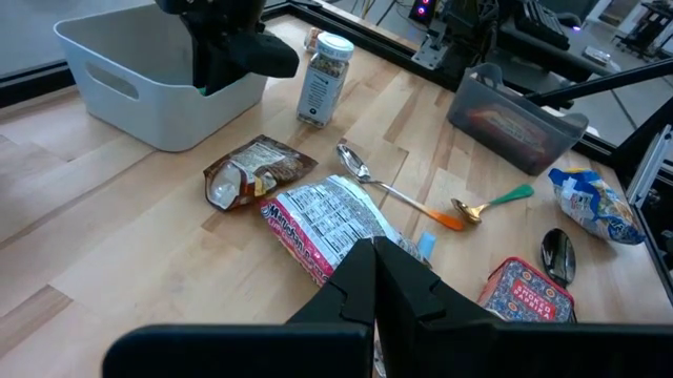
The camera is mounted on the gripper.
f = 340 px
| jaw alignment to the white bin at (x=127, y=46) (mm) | left 252, up 80 |
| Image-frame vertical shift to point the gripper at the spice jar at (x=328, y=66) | up |
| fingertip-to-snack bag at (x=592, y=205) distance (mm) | 423 |
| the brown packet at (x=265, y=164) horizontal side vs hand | left |
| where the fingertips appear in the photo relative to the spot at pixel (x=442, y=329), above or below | above |
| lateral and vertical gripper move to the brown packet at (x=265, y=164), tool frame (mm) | left 88, down 38 |
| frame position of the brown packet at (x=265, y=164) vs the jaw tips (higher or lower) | higher |
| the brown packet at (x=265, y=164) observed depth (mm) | 352 |
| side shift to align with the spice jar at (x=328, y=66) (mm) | left 24 |
